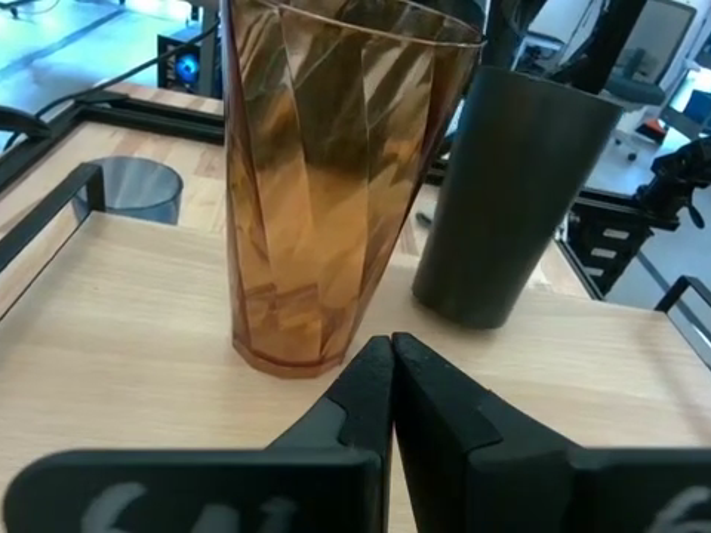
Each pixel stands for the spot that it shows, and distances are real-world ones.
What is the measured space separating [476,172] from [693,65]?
4562mm

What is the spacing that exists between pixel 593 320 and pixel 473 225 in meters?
0.14

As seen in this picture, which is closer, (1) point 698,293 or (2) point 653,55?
(1) point 698,293

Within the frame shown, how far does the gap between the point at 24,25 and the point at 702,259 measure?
462.3cm

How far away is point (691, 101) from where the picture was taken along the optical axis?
377.0 centimetres

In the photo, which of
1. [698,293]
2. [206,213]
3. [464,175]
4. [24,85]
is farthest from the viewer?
[24,85]

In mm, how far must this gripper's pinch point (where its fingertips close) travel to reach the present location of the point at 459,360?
172

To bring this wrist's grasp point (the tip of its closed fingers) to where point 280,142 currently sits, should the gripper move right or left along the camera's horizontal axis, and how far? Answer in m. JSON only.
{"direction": "left", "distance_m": 0.032}

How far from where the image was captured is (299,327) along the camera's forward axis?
21.1 cm

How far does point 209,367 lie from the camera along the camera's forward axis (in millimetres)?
226

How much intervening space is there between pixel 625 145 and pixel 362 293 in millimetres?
4267

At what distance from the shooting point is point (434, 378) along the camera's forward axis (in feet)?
0.27

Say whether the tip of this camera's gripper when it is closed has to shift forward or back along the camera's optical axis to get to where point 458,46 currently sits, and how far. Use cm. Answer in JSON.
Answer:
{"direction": "forward", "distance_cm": 3.5}

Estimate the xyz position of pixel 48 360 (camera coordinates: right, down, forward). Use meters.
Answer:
(-0.136, 0.042, 0.207)

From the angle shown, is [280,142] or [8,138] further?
[8,138]

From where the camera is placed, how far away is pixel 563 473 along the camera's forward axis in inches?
1.49

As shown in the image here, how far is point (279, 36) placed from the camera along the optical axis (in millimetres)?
139

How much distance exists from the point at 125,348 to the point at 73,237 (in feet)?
0.30

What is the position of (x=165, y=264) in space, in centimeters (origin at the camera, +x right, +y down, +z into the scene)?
(-11.1, -0.1, 27.6)

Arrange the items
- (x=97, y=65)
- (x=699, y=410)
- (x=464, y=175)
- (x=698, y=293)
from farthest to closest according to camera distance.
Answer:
(x=97, y=65), (x=698, y=293), (x=699, y=410), (x=464, y=175)

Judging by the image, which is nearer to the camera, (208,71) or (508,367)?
(508,367)

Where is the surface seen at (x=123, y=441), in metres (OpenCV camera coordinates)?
(-0.092, 0.070, 0.187)

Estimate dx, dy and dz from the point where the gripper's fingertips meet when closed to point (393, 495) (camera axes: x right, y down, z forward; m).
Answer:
(0.008, 0.074, 0.087)

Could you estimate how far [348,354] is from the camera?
25.5 cm

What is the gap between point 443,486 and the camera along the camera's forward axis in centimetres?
6.9

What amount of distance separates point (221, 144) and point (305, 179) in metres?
0.63

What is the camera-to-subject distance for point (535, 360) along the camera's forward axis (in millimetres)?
285
